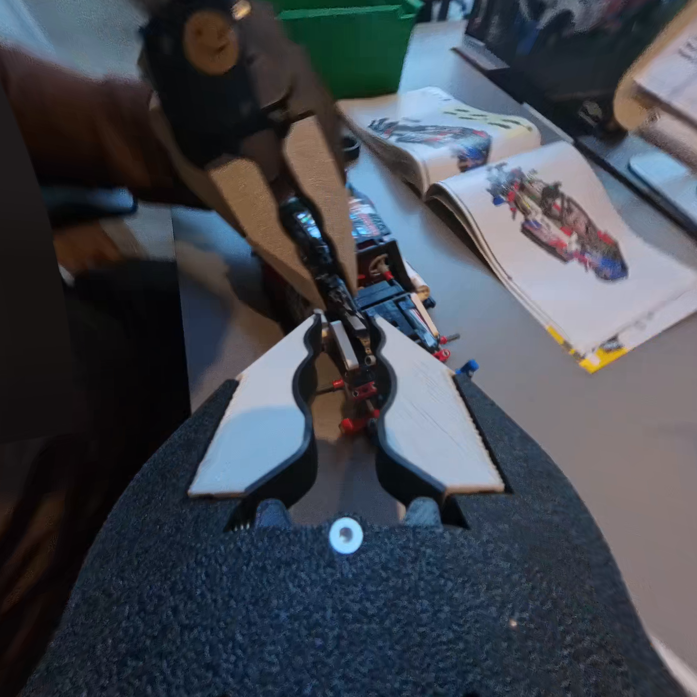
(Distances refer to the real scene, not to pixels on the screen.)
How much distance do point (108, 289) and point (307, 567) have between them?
1.536 ft

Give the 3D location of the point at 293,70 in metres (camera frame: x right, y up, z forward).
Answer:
(-0.029, 0.146, 0.154)

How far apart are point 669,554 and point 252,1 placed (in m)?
0.41

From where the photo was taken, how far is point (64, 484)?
217 millimetres

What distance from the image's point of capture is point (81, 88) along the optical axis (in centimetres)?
22.7

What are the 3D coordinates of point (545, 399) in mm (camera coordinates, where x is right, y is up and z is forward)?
(166, -43, 247)

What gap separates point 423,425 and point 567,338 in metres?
0.27

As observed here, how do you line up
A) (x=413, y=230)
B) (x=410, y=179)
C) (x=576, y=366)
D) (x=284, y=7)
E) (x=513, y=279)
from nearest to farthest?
(x=576, y=366) < (x=513, y=279) < (x=413, y=230) < (x=410, y=179) < (x=284, y=7)

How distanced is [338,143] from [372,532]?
188 millimetres

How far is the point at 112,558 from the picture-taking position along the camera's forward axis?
0.05 m

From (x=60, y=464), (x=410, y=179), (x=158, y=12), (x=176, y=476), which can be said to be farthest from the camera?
(x=410, y=179)

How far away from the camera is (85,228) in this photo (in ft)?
2.86

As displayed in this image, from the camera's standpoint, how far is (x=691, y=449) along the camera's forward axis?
0.23 metres

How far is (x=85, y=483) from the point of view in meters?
0.23

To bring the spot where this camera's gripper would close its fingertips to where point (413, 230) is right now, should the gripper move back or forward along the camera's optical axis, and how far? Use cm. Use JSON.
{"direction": "forward", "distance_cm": 18.8}

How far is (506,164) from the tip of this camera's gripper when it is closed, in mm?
338

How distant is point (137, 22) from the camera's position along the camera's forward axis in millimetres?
2588

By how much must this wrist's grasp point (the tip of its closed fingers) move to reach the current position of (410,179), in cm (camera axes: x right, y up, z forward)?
(7.9, 20.0, 21.7)

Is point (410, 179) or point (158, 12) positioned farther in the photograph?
point (410, 179)

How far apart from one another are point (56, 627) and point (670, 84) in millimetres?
804

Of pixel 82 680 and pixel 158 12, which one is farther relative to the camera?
pixel 158 12

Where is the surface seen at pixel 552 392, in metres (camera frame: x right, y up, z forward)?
(0.174, -0.038, 0.250)

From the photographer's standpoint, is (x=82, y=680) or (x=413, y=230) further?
(x=413, y=230)

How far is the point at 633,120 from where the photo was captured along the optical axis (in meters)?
0.36

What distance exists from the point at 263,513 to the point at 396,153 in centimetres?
43.2

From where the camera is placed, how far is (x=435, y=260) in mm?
319

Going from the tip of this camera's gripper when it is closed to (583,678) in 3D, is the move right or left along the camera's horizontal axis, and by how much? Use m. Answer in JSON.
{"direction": "right", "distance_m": 0.031}
